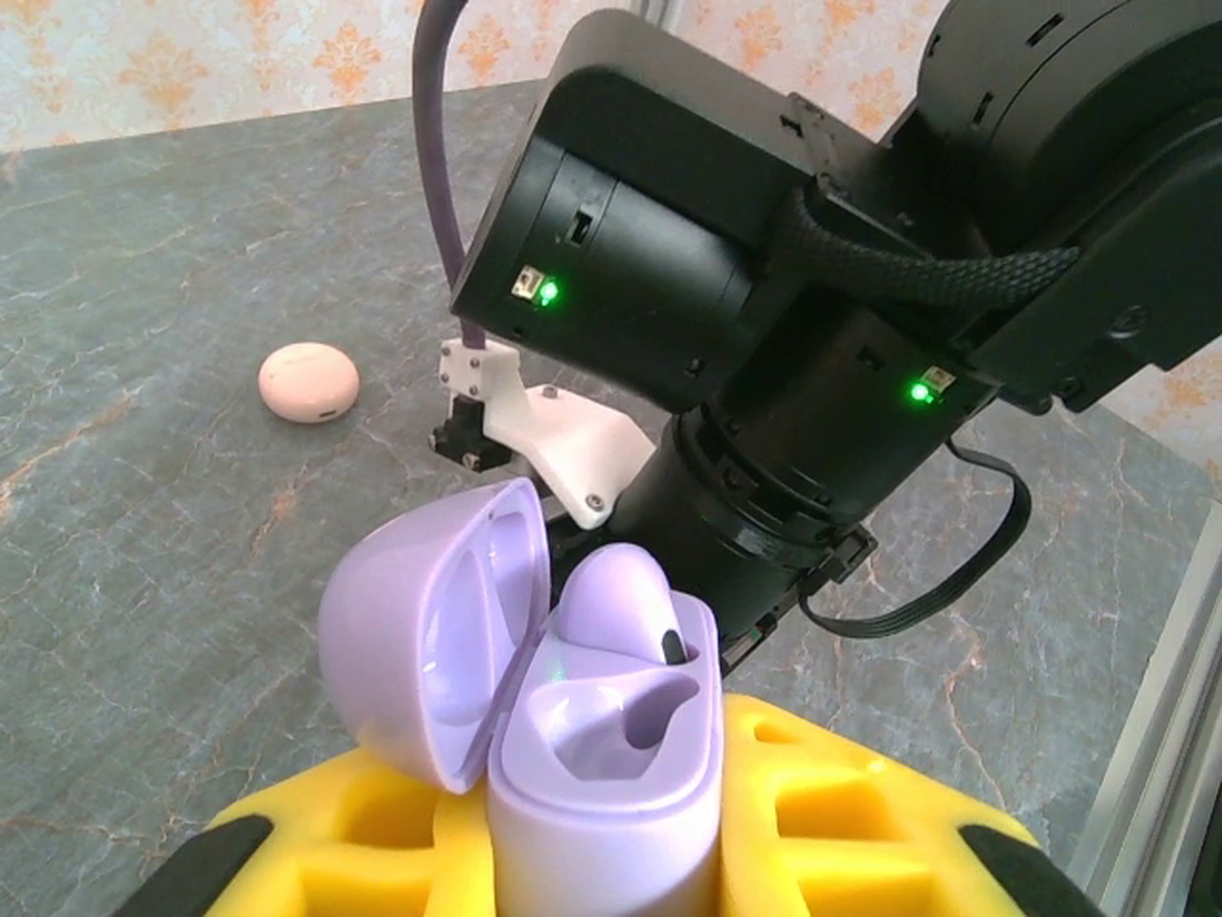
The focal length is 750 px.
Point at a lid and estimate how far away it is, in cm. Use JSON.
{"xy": [424, 621], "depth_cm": 6.1}
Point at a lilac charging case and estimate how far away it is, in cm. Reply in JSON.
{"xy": [608, 755], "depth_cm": 7.1}
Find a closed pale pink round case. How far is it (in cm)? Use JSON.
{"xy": [308, 383], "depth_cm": 38.4}
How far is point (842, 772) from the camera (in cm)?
7.0
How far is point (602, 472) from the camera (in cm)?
23.9
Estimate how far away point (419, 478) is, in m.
0.385
